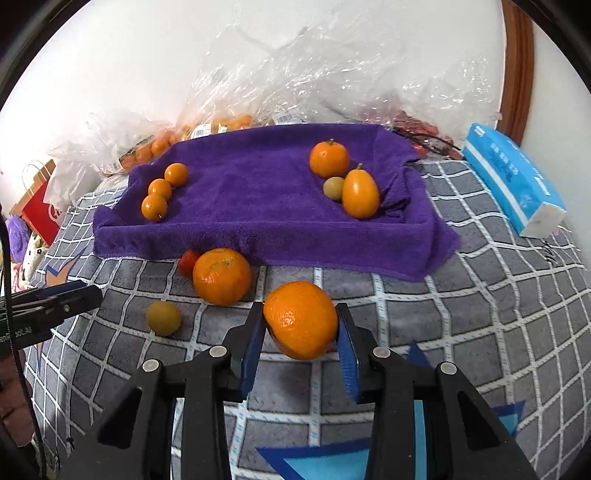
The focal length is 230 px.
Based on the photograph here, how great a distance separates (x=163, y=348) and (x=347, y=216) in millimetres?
181

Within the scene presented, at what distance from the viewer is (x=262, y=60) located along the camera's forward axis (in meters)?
0.284

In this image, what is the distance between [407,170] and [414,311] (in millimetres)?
129

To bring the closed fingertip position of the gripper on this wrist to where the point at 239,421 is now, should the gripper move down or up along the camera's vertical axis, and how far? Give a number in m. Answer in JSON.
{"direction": "down", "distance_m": 0.062}

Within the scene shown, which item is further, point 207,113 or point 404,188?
point 207,113

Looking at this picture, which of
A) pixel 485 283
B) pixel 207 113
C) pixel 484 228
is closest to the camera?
pixel 485 283

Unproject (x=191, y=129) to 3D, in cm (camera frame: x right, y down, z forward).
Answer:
(-20.8, -23.6, 35.7)

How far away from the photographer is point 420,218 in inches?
5.85

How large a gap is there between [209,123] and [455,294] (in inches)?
16.91

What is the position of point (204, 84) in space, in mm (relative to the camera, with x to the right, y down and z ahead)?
(-169, -299, 299)

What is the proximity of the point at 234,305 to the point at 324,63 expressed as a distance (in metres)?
0.317

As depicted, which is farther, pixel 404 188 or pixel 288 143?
pixel 288 143

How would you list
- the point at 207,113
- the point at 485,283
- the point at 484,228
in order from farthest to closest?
the point at 207,113 → the point at 484,228 → the point at 485,283

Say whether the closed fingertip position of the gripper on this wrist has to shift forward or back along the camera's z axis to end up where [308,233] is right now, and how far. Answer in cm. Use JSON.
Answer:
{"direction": "forward", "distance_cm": 2.1}

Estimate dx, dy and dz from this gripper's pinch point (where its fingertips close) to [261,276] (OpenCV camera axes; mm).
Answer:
(-30, -18, 41)

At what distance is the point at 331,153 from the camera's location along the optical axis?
0.711ft

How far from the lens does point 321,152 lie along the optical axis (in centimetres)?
22.0

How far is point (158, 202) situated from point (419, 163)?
0.317 metres

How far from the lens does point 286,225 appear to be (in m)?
0.150

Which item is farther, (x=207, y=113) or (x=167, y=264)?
(x=207, y=113)

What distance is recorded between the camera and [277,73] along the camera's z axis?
0.285 meters

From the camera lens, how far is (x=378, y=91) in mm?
235

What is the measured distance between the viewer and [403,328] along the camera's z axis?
126 millimetres

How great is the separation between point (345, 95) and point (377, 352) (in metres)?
0.311

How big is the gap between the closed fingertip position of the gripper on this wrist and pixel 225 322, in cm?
5.6

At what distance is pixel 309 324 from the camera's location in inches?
3.79

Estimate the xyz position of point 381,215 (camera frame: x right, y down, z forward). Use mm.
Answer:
(72, -31, 189)
